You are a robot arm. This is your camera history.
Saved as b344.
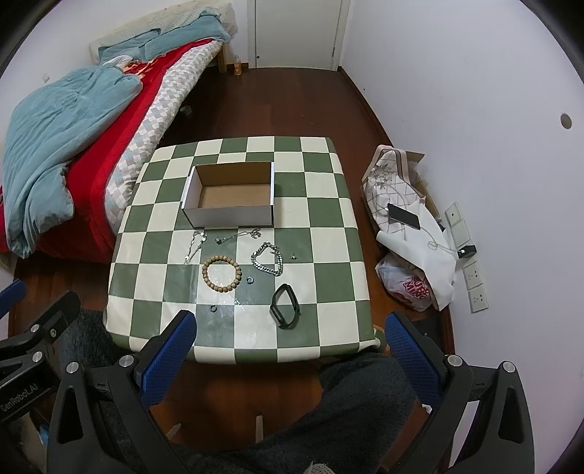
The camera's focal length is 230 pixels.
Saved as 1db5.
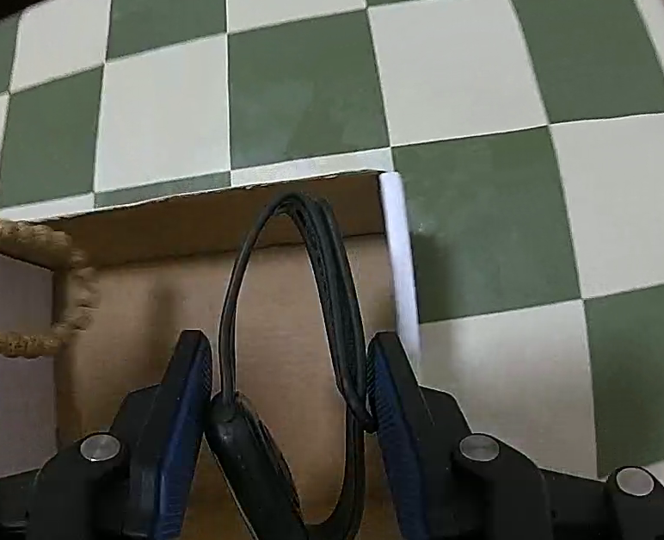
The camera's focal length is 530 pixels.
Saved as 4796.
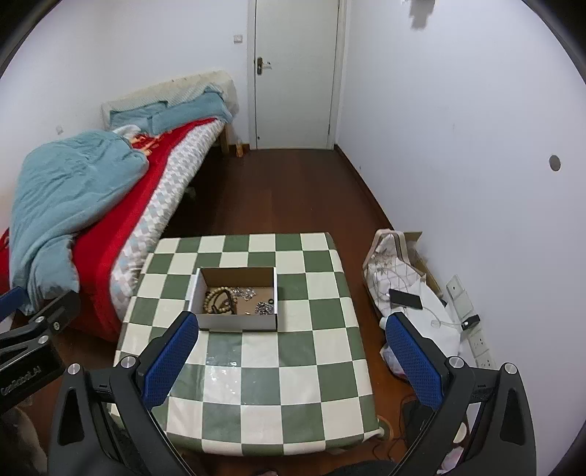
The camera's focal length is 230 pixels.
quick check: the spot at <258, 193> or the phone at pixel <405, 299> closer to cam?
phone at pixel <405, 299>
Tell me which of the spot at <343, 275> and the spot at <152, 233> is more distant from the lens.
spot at <152, 233>
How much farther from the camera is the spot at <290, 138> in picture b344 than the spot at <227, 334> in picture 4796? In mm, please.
149
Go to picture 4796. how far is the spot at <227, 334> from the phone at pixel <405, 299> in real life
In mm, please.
687
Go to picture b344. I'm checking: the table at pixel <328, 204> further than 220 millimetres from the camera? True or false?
true
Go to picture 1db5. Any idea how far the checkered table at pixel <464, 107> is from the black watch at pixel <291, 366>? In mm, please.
141
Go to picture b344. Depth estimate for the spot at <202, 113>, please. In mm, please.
1361
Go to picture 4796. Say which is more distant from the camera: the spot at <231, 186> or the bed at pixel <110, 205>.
spot at <231, 186>
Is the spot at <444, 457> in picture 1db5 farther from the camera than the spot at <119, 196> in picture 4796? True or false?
false
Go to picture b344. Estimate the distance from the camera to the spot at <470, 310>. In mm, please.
646
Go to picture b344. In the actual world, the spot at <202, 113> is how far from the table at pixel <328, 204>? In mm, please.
1443
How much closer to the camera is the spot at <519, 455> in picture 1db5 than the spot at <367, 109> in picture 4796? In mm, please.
1351
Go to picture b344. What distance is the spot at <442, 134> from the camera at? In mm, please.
737
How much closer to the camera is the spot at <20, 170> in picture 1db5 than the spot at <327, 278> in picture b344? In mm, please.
167
